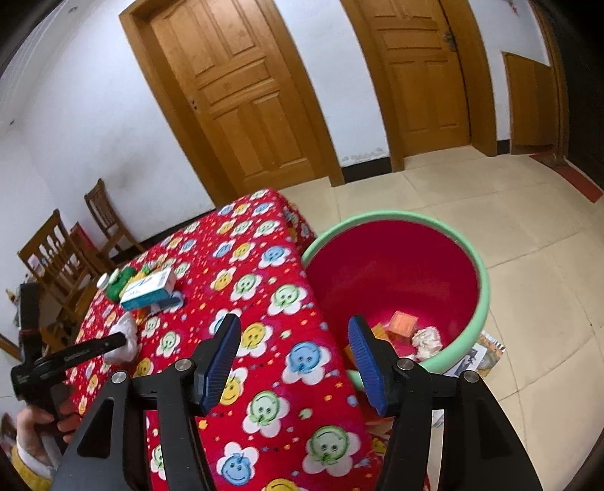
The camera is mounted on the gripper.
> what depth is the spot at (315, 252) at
32.9 cm.
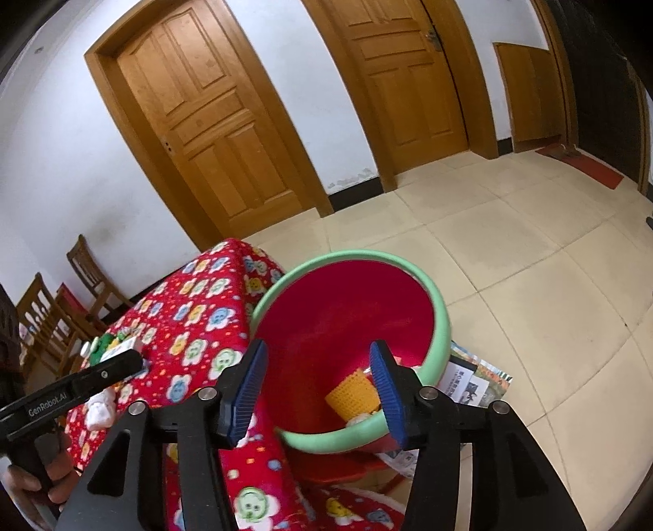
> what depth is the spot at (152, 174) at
126.3 cm.
